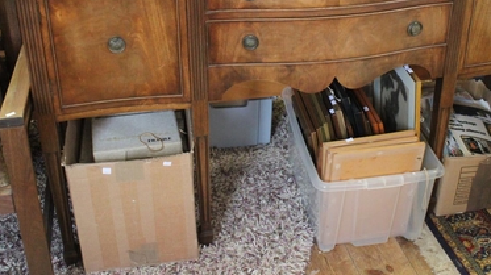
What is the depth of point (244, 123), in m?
2.311
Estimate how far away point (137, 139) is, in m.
1.768
